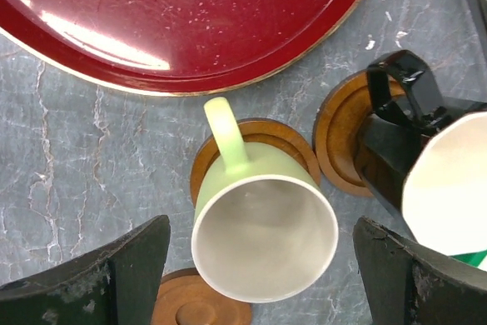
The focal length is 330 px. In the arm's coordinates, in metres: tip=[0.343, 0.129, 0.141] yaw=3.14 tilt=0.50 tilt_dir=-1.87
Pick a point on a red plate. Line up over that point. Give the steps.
Red plate: pixel (169, 38)
Spot straight below the gripper: (235, 144)
Gap right in the image: about -0.043 m
Gap up in the image: about 0.080 m
Image right, in the arm's axes = (cos(yaw), sin(yaw)) = (cos(3.14), sin(3.14)) = (-1.000, 0.002)
Image up, in the arm's axes = (-sin(yaw), cos(yaw)) = (-0.002, -1.000)
Move = gap right * image right + gap up * image up = -0.043 * (-1.000, 0.002) + 0.080 * (-0.002, -1.000) = (0.043, -0.080) m
Goal = tip + move = (0.343, 0.129) + (0.043, -0.080) = (0.386, 0.049) m
Length of the move = sqrt(0.043^2 + (-0.080)^2) = 0.091 m
Lined up to begin with (within 0.02 m)? 0.091 >= 0.02, so no
